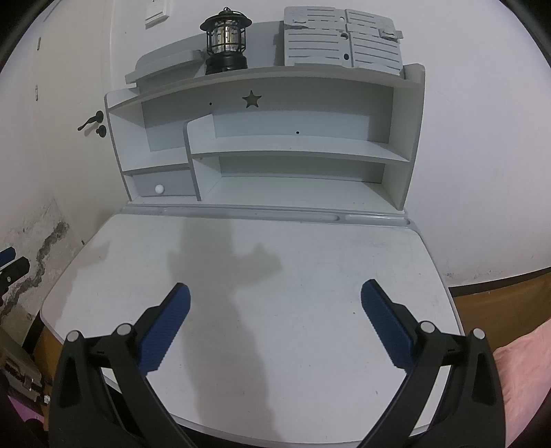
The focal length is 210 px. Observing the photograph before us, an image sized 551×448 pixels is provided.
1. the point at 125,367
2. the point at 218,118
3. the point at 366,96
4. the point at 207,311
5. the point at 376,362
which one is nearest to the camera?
the point at 125,367

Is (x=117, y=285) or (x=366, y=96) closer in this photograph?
(x=117, y=285)

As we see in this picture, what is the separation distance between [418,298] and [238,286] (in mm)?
267

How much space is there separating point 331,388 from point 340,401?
0.77 inches

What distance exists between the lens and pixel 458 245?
677 mm

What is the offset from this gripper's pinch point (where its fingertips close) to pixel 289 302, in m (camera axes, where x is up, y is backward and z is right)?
(-0.064, -0.140, 0.016)

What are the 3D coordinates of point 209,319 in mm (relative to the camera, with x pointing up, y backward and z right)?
(-122, -247, -87)

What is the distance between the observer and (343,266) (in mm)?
314

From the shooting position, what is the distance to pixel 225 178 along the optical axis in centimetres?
60.1

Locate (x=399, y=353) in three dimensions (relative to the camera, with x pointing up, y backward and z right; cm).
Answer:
(-5.0, -6.1, 4.8)

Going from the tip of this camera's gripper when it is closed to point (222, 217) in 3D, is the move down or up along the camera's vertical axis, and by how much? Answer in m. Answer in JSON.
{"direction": "up", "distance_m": 0.054}

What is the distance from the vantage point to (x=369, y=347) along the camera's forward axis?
20.4 centimetres

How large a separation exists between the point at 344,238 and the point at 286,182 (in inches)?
10.10

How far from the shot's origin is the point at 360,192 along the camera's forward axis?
507 millimetres

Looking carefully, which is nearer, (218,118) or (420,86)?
(420,86)

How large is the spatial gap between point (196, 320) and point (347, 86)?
0.565 m

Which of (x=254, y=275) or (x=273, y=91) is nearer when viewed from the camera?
(x=254, y=275)

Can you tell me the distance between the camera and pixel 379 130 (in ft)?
1.506

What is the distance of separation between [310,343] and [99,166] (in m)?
1.018

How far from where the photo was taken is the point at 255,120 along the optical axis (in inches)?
19.56

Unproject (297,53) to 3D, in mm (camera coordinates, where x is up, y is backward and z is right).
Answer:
(355, -327, 43)

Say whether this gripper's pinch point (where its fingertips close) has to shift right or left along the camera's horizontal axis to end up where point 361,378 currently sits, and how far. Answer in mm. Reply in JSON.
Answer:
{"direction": "right", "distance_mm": 92}

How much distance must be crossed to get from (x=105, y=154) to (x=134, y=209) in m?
0.424

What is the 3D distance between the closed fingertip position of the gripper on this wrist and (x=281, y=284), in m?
0.171

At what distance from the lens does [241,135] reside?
0.525m

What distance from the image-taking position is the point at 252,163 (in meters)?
0.574

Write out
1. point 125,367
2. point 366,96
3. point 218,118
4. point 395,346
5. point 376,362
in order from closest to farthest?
1. point 125,367
2. point 395,346
3. point 376,362
4. point 366,96
5. point 218,118
